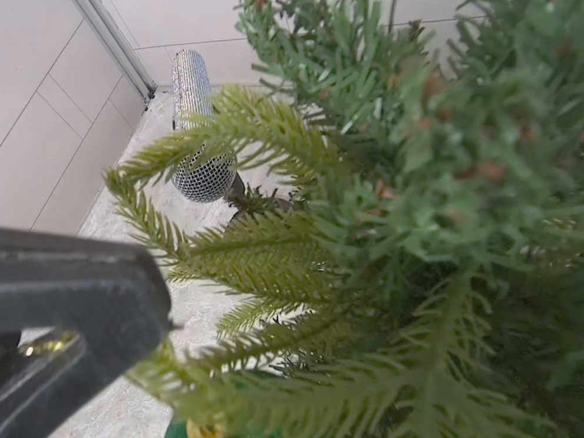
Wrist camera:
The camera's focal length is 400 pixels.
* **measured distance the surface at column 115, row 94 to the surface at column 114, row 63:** 0.052 m
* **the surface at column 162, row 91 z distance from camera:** 0.786 m
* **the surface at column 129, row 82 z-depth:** 0.745 m
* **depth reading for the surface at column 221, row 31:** 0.626 m
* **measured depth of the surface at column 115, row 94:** 0.721 m
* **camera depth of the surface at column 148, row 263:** 0.070 m
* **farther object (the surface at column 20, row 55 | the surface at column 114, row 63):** the surface at column 114, row 63
